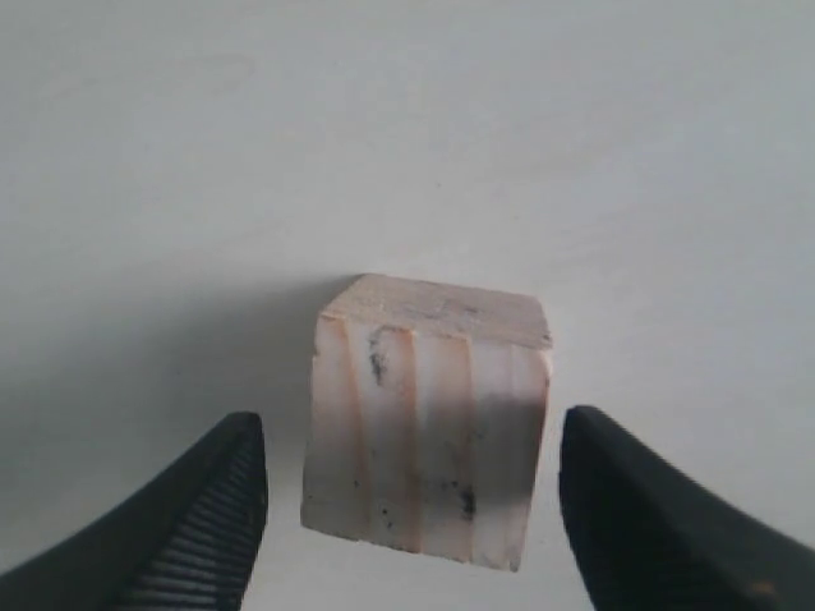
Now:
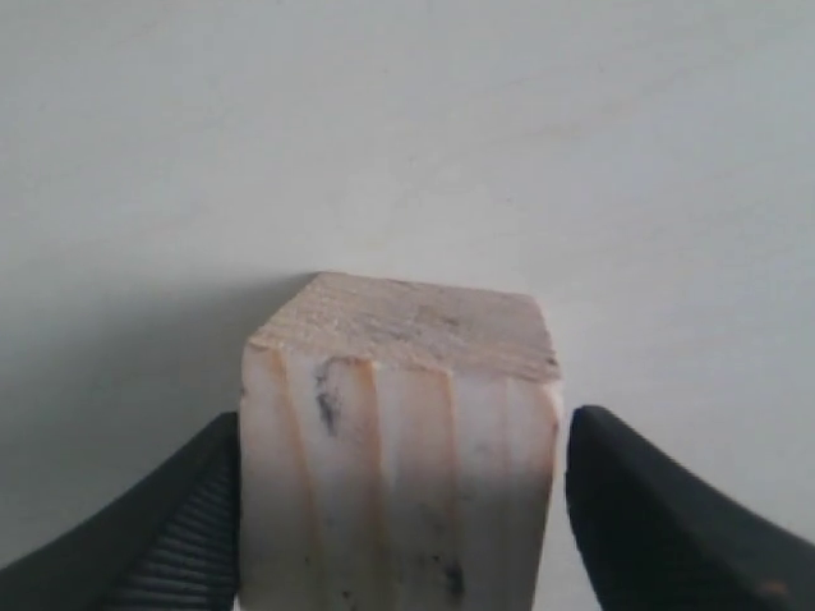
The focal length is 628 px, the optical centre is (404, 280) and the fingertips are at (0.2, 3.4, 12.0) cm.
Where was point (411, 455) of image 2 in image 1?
[438, 402]
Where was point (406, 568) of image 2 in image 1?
[432, 491]
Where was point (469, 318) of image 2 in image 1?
[484, 308]
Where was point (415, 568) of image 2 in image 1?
[438, 491]
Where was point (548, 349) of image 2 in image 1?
[545, 330]
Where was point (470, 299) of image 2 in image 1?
[486, 296]
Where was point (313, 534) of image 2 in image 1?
[361, 462]
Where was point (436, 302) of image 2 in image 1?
[458, 297]
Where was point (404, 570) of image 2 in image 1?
[430, 493]
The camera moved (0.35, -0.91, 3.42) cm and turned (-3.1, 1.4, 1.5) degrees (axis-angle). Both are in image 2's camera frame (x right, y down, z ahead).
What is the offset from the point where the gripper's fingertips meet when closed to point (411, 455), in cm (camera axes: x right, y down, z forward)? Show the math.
In image 1: (438, 402)
Lens distortion: small
With the camera's turn undone = (438, 402) rotated by (3.1, -1.4, -1.5) degrees = (425, 366)
Parallax in y = 366 - 455 = -89 px
Pixels from centre = 366 - 280 = 86 px
Depth = (focal length * move down - pixels from centre * move ahead) / parallax = (628 * (-0.91) - 86 * 3.42) / (-89) = (-571.48 - 294.12) / (-89) = -865.6 / (-89) = 9.7 cm
Right of the camera = (x - centre x) * depth / focal length = (411 - 404) * 9.7 / 628 = 0.1 cm
Down from the camera = (y - centre y) * depth / focal length = (455 - 280) * 9.7 / 628 = 2.7 cm
From the fingertips = (right, down, depth) - fingertips = (0.1, 2.7, 9.7) - (0.2, 3.4, 12.0) = (-0.1, -0.7, -2.3) cm
If I closed now, would that point be between the fingertips? maybe
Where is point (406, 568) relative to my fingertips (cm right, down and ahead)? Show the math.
In image 1: (432, 491)
Lens distortion: small
With the camera's turn undone = (432, 491) rotated by (3.1, -1.4, -1.5) degrees = (421, 453)
Parallax in y = 453 - 568 = -115 px
Pixels from centre = 453 - 280 = 173 px
Depth = (focal length * move down - pixels from centre * move ahead) / parallax = (628 * (-0.91) - 173 * 3.42) / (-115) = (-571.48 - 591.66) / (-115) = -1163.14 / (-115) = 10.1 cm
Right of the camera = (x - centre x) * depth / focal length = (406 - 404) * 10.1 / 628 = 0.0 cm
Down from the camera = (y - centre y) * depth / focal length = (568 - 280) * 10.1 / 628 = 4.6 cm
From the fingertips = (right, down, depth) - fingertips = (0.0, 4.6, 10.1) - (0.2, 3.4, 12.0) = (-0.2, 1.2, -1.9) cm
If I closed now, would that point be between the fingertips? yes
